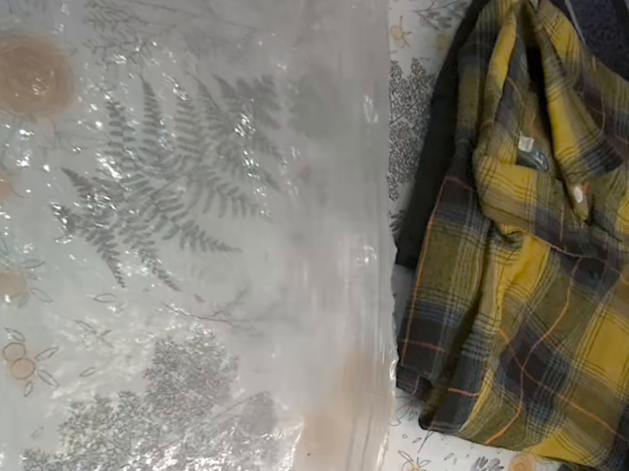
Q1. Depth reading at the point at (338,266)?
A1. about 0.360 m

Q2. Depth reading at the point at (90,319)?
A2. about 0.279 m

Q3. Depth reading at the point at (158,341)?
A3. about 0.292 m

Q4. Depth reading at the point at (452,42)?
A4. about 0.467 m

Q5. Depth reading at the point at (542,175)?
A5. about 0.372 m

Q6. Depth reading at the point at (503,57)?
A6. about 0.384 m

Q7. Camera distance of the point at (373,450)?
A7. about 0.338 m

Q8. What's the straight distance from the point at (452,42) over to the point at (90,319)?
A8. about 0.345 m

